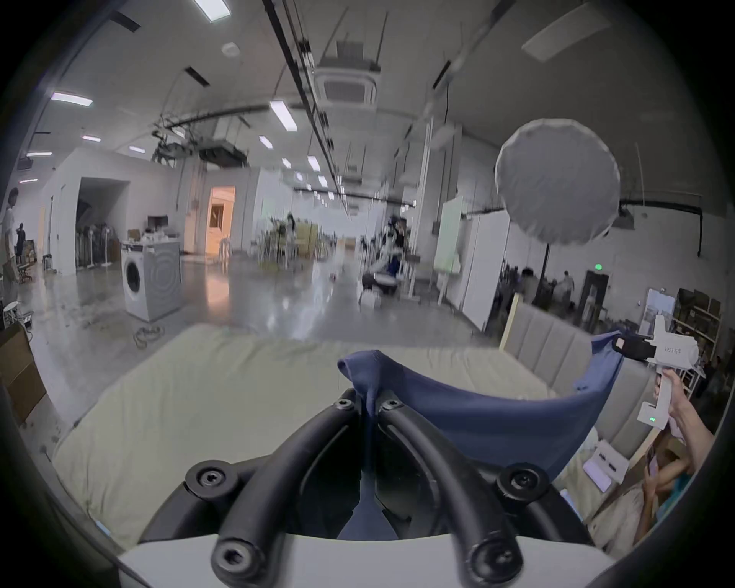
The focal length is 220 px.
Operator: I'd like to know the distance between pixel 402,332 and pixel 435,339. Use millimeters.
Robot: It's about 421 millimeters.
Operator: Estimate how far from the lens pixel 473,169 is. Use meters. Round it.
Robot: It's about 5.70 meters away.
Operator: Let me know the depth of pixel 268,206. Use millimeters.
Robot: 6533 millimeters.
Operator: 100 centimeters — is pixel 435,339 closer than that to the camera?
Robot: No
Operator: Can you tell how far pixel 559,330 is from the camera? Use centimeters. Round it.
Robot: Roughly 84 centimeters from the viewpoint.
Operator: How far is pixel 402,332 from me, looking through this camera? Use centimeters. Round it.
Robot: Pixel 402,332 sits about 267 centimeters away.
